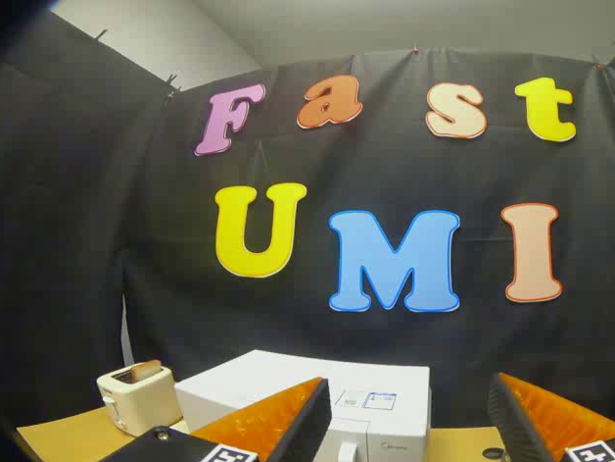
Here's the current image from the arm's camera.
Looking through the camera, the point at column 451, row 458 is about 452 mm away.
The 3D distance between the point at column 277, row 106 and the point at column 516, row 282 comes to 977 mm.
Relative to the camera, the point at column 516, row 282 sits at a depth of 637 mm.
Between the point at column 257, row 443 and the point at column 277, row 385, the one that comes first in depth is the point at column 257, row 443.
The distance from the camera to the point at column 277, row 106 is 1047 mm.
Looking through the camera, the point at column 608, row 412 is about 404 mm away.
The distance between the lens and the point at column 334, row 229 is 865 mm.
